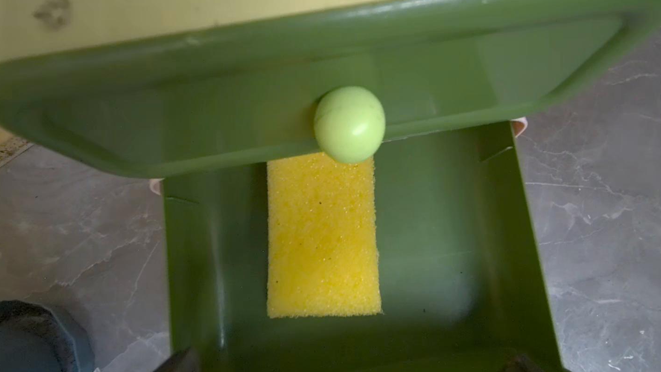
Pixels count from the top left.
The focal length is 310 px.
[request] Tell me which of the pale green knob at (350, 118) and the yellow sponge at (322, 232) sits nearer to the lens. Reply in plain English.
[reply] Of the yellow sponge at (322, 232) and the pale green knob at (350, 118), the one nearer the lens is the pale green knob.
